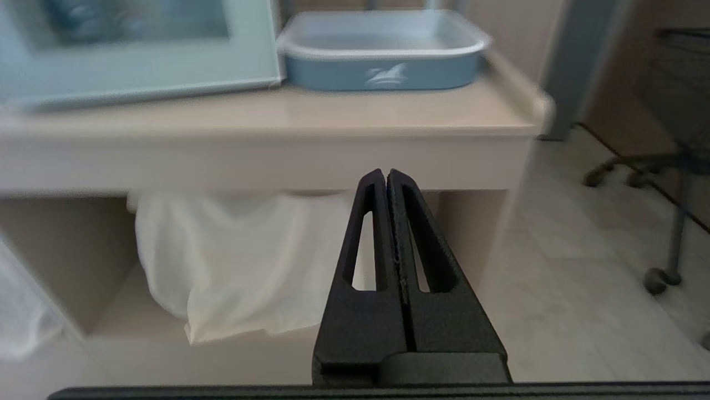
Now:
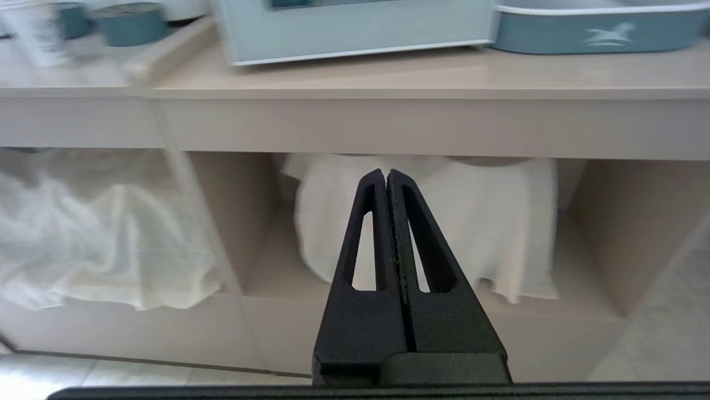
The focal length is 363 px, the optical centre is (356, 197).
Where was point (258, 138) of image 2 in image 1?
[42, 178]
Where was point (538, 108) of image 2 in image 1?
[308, 145]
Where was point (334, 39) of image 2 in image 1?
[115, 77]
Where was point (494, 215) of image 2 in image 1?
[330, 243]
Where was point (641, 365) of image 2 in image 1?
[519, 376]
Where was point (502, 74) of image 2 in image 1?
[280, 112]
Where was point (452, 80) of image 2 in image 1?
[226, 119]
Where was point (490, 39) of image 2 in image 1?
[284, 76]
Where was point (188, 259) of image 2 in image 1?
[25, 302]
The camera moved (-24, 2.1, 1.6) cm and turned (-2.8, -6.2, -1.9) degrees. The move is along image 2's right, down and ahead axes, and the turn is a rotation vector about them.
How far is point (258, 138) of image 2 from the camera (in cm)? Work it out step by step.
Match in image 1: (42, 178)
Lens distortion: small
Without the rotation = (42, 178) rotated by (2.8, 6.2, 1.9) degrees = (105, 153)
Disparity in x = 105 - 258 = -153 px
Pixels from centre = 105 - 356 = -251 px
Depth = (focal length * move right - pixels from centre * move ahead) / disparity = (363 * (-24) - (-251) * 1.6) / (-153) = (-8712 - (-401.6)) / (-153) = -8310.4 / (-153) = 54.3 cm
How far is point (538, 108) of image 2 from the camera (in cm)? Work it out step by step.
Match in image 1: (308, 145)
Lens distortion: small
Without the rotation = (308, 145) rotated by (2.8, 6.2, 1.9) degrees = (349, 126)
Disparity in x = 349 - 538 = -189 px
Pixels from centre = 349 - 356 = -7 px
Depth = (focal length * move right - pixels from centre * move ahead) / disparity = (363 * (-24) - (-7) * 1.6) / (-189) = (-8712 - (-11.2)) / (-189) = -8700.8 / (-189) = 46.0 cm
